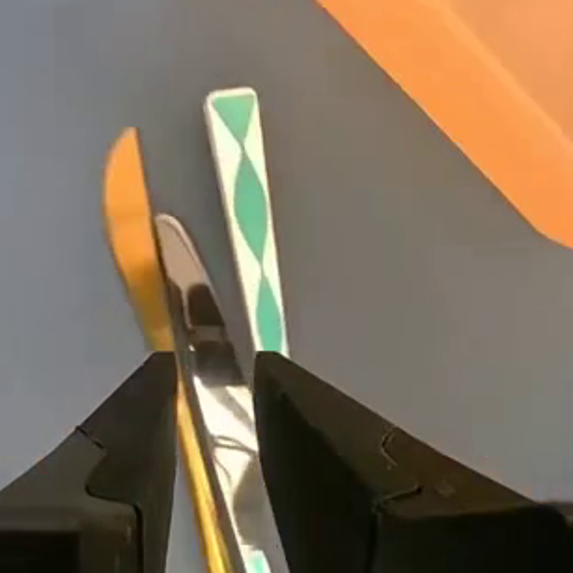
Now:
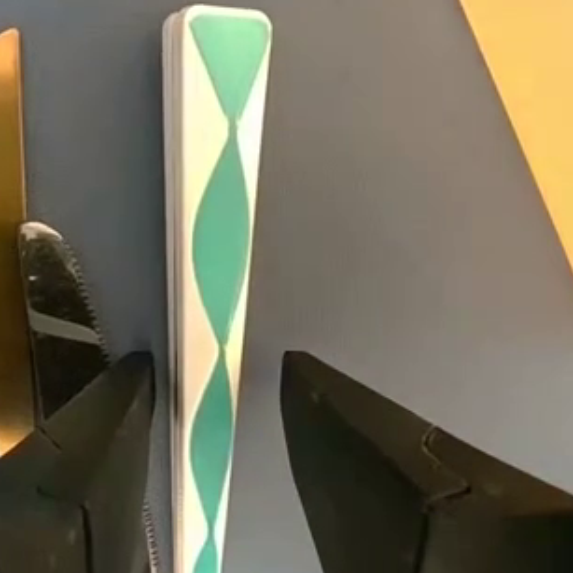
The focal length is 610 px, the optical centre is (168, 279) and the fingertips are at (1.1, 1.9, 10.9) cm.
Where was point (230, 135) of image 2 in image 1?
[242, 152]
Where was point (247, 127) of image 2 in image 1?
[251, 146]
